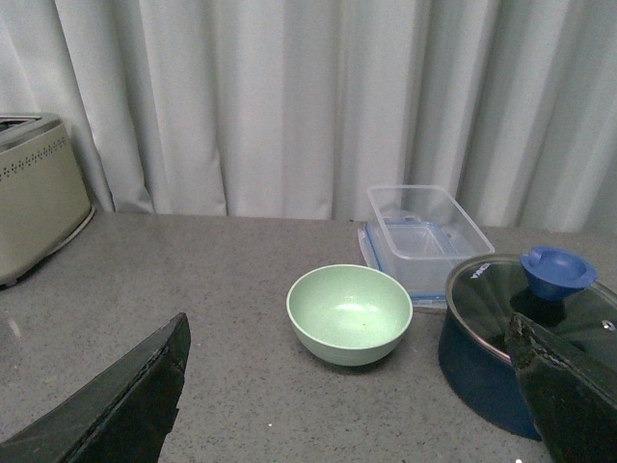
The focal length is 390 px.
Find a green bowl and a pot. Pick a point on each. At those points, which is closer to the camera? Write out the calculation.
Green bowl: at (350, 313), depth ≈ 47.4 cm
Pot: at (549, 285), depth ≈ 31.8 cm
Compare the depths: 31.8 < 47.4
Answer: pot
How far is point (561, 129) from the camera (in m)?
0.623
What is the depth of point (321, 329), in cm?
45.1
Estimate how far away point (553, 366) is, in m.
0.082
